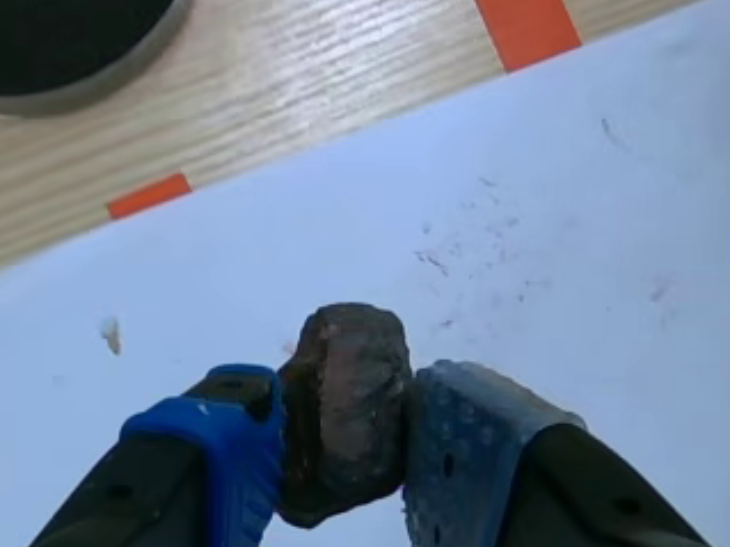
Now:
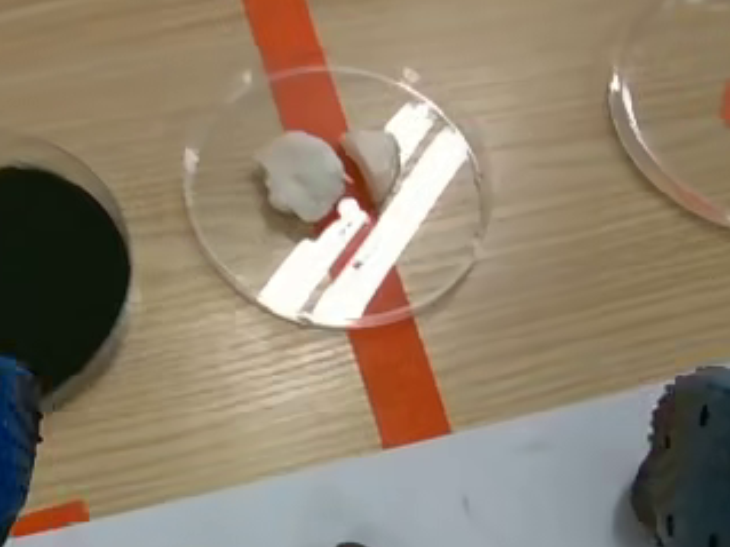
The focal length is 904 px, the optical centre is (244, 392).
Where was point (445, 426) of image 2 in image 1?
[573, 39]
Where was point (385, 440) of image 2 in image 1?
[507, 63]
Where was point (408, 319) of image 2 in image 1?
out of view
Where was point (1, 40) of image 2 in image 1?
out of view
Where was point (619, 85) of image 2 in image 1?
out of view
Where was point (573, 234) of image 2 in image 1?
out of view
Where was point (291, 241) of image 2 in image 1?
out of view
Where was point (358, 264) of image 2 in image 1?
out of view
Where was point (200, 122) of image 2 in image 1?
out of view
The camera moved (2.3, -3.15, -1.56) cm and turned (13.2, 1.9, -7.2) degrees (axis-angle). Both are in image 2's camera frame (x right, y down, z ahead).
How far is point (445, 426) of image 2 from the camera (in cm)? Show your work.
In image 1: (573, 39)
Lens distortion: small
Corrected for the turn = (573, 39) rotated by (-13.2, -1.9, 7.2) degrees = (549, 303)
Shift in y = 303 - 426 = -123 px
Pixels from centre = 303 - 392 = -89 px
Depth = (focal length * move down - pixels from centre * move ahead) / shift = (904 * (-3.15) - (-89) * (-1.56)) / (-123) = (-2847.6 - 138.84) / (-123) = -2986.44 / (-123) = 24.3 cm
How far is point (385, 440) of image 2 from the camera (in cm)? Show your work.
In image 1: (507, 63)
Lens distortion: small
Corrected for the turn = (507, 63) rotated by (-13.2, -1.9, 7.2) degrees = (487, 317)
Shift in y = 317 - 440 = -123 px
Pixels from centre = 317 - 392 = -75 px
Depth = (focal length * move down - pixels from centre * move ahead) / shift = (904 * (-3.15) - (-75) * (-1.56)) / (-123) = (-2847.6 - 117) / (-123) = -2964.6 / (-123) = 24.1 cm
